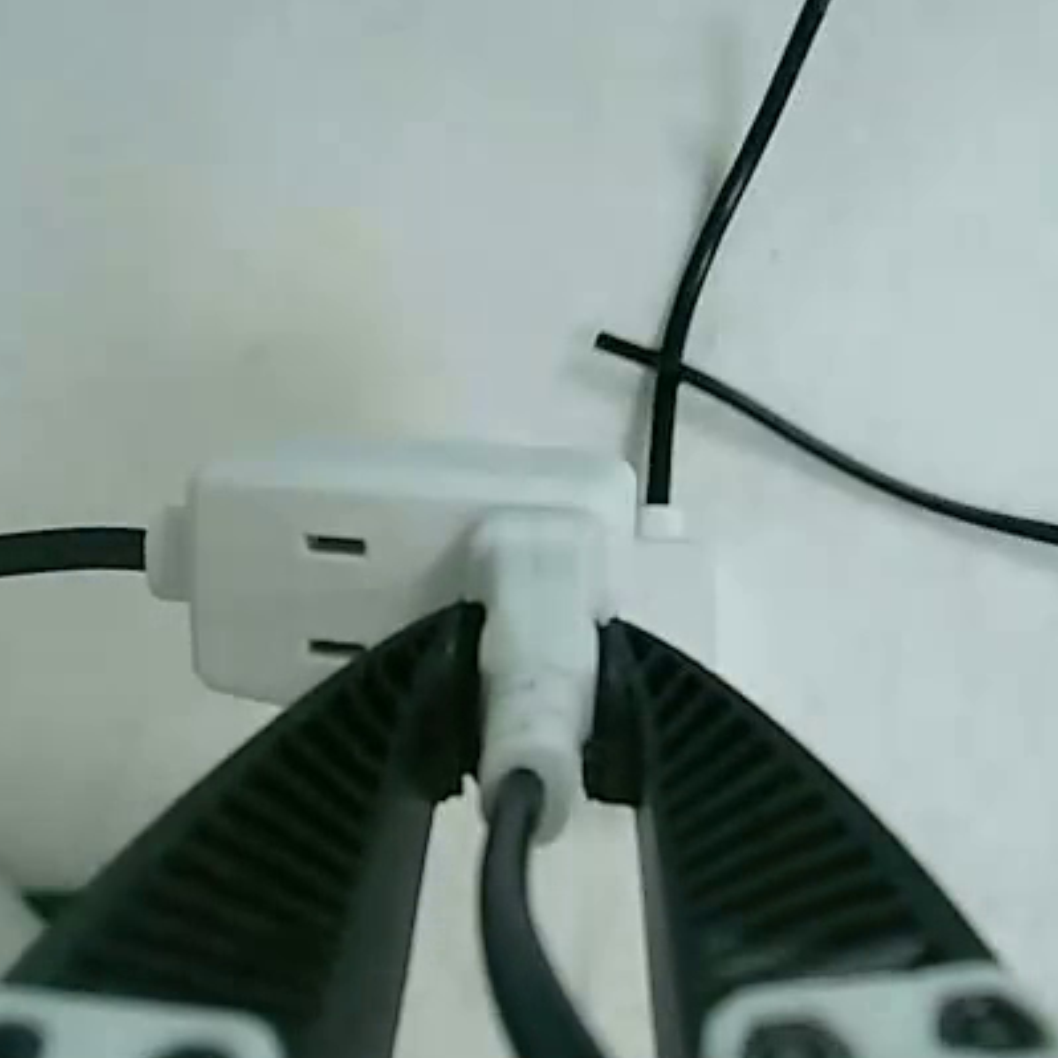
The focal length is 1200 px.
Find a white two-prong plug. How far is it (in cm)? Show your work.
Location: (534, 666)
Opposite edges: (481, 676), (597, 676)
Span in the image = 597 − 481 = 116 px
True span ≈ 1.2 cm
Distance from the camera = focal length × true span ÷ span in the image = 1200 × 1.2 ÷ 116 = 12.4 cm
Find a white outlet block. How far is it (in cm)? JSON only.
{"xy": [338, 563], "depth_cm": 15.9}
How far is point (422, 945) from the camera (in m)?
0.24
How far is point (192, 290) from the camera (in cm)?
29.0
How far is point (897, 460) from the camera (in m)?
0.27
